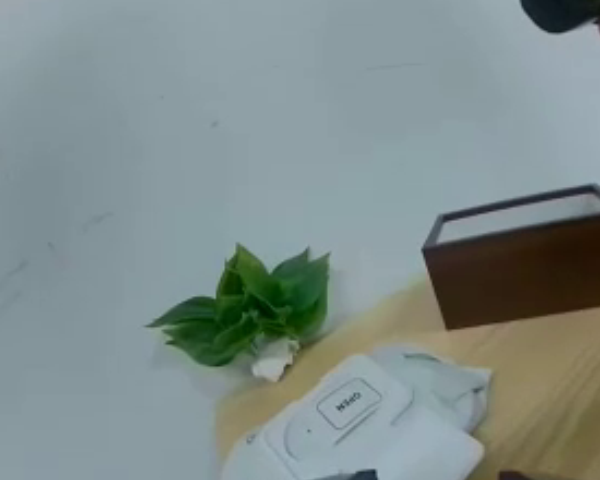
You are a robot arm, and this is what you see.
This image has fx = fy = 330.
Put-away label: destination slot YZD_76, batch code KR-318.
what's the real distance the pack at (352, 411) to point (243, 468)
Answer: 8.7 cm.
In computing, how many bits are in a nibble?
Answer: Four bits
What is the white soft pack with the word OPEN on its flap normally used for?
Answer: Holding and dispensing wipes
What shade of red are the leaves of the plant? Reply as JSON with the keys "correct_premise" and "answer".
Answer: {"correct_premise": false, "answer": "The leaves are green, not red."}
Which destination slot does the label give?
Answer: The label gives destination slot YZD_76.
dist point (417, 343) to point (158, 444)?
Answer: 37.2 cm.
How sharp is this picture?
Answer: The picture is rather soft and low in detail, though the main objects are still recognisable.
